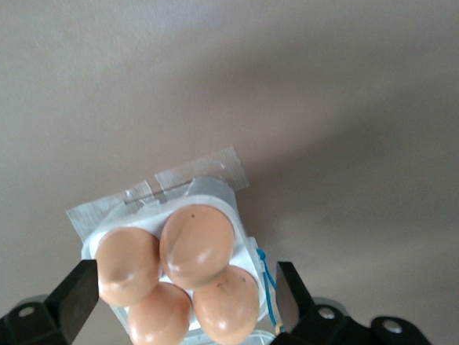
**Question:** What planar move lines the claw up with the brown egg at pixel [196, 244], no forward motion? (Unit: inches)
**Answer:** right 0.2 in, up 0.6 in

